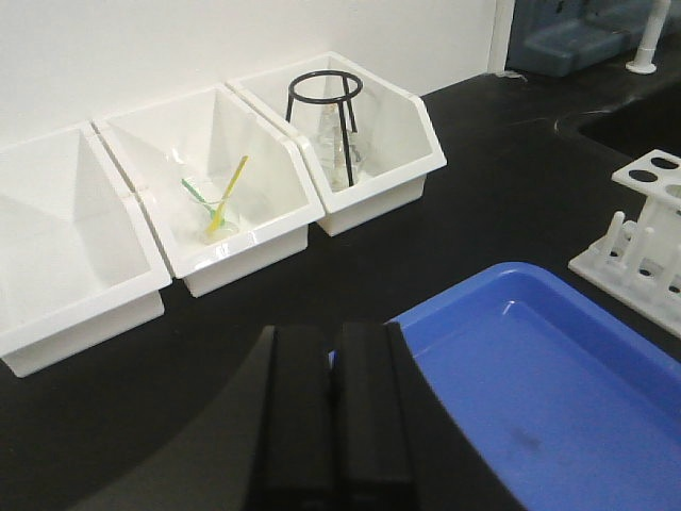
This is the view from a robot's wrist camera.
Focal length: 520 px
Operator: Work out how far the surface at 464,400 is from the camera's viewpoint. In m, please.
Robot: 0.413 metres.
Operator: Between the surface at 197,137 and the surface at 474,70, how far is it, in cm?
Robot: 49.2 centimetres.
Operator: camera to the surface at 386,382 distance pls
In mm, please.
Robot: 96 millimetres.
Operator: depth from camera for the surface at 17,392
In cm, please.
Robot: 44.5 centimetres.
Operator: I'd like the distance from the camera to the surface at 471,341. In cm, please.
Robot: 45.5 centimetres.
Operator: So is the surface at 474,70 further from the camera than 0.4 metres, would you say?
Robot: Yep.
